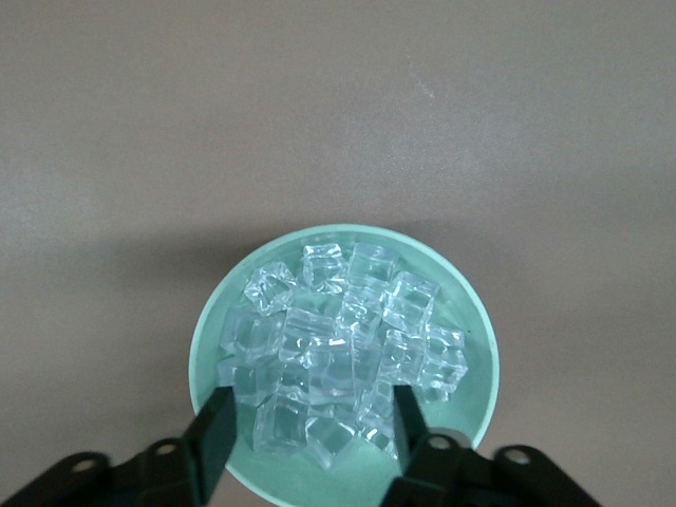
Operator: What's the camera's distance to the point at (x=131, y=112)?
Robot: 22 centimeters
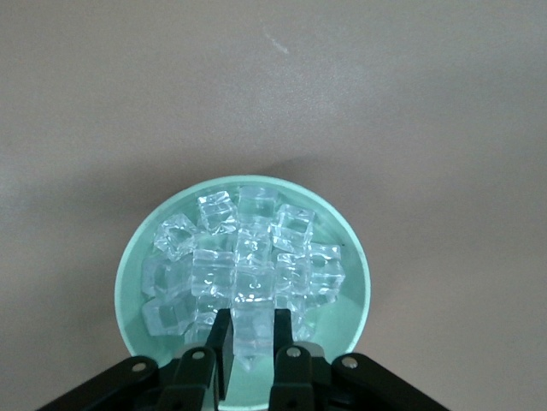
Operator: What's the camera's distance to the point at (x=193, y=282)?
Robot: 19 centimeters
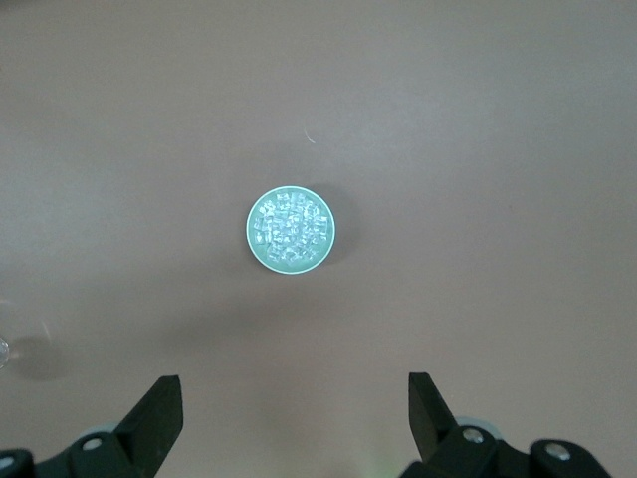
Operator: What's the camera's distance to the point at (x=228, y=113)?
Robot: 61 centimeters
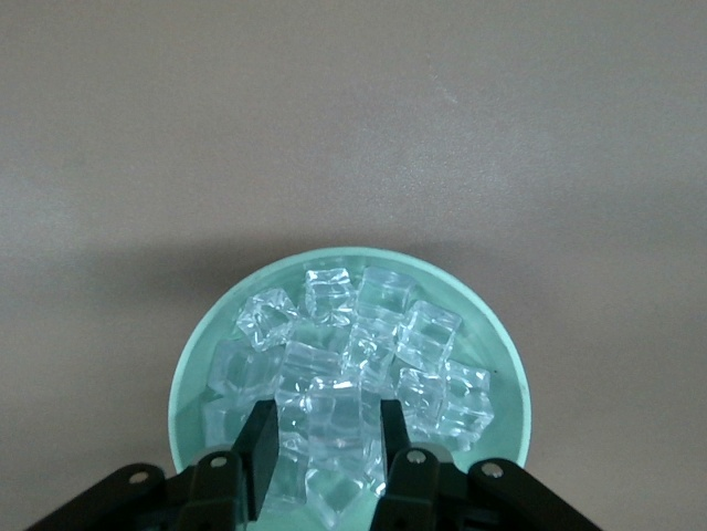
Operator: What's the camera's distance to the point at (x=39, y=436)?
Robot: 21 centimeters
